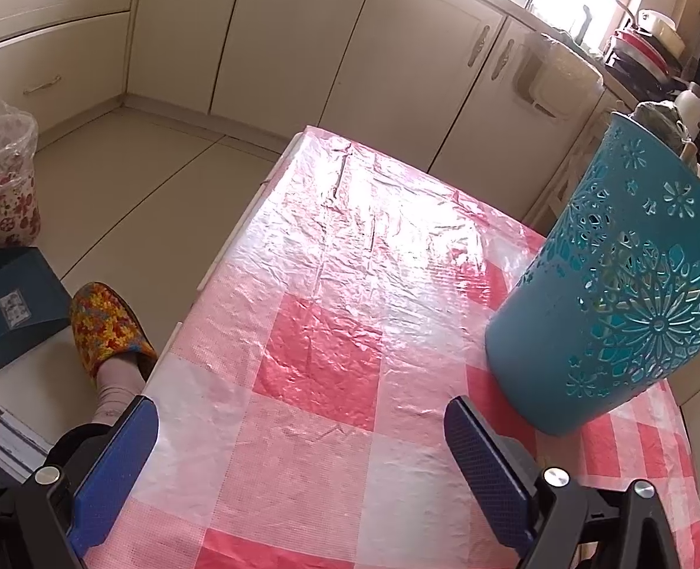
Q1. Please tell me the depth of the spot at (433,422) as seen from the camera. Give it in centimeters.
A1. 16.1 centimeters

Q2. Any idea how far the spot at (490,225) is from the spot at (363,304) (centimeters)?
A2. 20.8 centimeters

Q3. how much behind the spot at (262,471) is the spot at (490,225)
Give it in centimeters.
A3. 22.4 centimeters

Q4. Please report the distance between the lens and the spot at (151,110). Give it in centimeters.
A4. 106.0 centimeters

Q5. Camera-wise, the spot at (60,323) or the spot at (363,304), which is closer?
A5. the spot at (363,304)

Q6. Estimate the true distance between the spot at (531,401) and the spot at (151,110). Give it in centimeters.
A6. 138.2 centimeters

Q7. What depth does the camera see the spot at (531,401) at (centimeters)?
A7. 18.1 centimeters

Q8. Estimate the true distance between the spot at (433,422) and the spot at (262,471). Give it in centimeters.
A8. 8.5 centimeters

